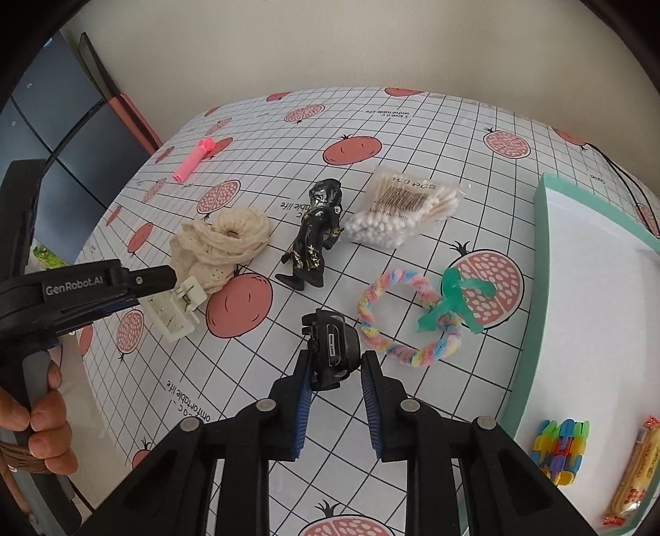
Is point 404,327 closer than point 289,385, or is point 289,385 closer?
point 289,385

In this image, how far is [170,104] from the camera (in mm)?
743

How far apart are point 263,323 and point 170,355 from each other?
11.4 cm

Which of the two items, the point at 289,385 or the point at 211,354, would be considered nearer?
the point at 289,385

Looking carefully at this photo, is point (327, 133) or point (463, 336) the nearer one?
point (463, 336)

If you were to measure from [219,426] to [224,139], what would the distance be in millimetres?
512

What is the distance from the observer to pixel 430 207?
172 millimetres

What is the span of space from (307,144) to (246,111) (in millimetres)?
324

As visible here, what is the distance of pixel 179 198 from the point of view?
0.34m

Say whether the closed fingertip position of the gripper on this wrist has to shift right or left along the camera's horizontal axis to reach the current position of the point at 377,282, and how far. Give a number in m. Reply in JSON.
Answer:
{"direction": "right", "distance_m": 0.026}

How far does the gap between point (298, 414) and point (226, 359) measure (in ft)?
0.46

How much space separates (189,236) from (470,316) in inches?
9.26

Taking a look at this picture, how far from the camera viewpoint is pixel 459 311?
144mm

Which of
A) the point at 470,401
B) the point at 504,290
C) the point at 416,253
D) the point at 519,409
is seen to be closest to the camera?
the point at 519,409

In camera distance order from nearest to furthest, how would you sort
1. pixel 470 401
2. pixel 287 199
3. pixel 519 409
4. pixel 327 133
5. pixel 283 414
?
pixel 283 414 < pixel 519 409 < pixel 470 401 < pixel 287 199 < pixel 327 133

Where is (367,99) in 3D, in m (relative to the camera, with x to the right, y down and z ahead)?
(0.055, -0.319, 0.334)

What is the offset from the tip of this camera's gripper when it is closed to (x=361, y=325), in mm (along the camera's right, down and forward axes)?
(17, -14, 36)

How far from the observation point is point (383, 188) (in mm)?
189

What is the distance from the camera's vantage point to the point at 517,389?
4.66 inches

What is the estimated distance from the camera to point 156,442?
17.1cm

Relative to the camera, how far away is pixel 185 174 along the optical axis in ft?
1.18

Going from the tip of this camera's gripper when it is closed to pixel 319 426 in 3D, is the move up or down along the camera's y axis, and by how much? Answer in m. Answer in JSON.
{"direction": "down", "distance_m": 0.054}

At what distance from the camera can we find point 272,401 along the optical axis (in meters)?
0.08

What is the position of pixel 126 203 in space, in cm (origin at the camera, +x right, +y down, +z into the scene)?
(-52.4, -22.2, 45.1)

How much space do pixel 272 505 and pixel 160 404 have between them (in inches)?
5.75

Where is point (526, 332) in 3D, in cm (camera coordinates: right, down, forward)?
(13.5, 2.9, 14.0)

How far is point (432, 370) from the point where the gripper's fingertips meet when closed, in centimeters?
6.8
